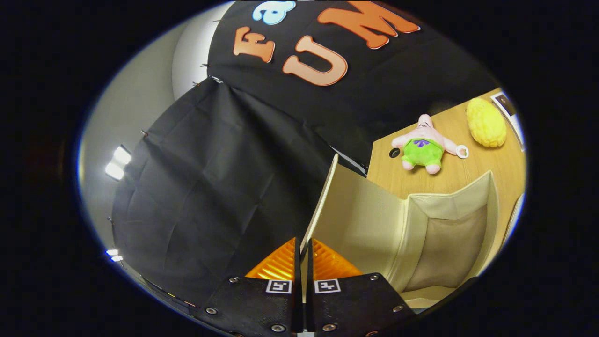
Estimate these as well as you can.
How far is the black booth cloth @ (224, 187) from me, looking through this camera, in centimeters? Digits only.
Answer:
67
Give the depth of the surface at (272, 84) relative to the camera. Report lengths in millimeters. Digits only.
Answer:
760
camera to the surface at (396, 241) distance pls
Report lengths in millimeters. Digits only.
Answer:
198
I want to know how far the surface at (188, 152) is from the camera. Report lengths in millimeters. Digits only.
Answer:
636
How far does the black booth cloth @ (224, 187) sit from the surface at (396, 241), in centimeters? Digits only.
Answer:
71
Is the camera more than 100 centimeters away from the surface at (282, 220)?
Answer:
no
